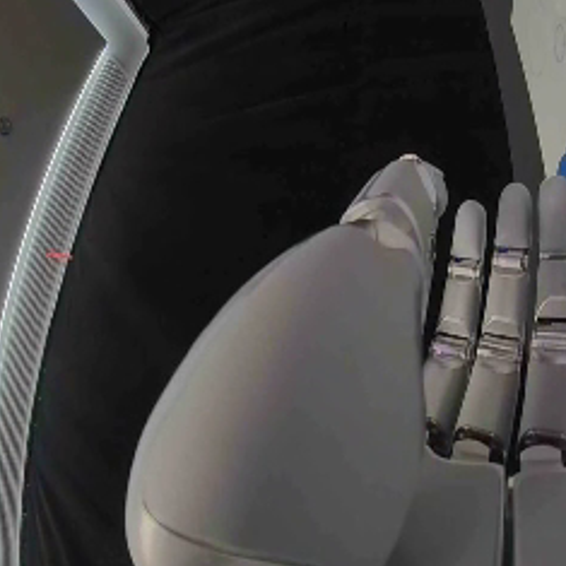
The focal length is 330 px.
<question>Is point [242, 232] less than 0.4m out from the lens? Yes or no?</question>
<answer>no</answer>
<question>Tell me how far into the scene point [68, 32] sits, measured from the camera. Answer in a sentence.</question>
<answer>The depth of point [68, 32] is 1.207m.</answer>
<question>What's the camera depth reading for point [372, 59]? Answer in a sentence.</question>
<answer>Seen from the camera, point [372, 59] lies at a depth of 0.832m.</answer>
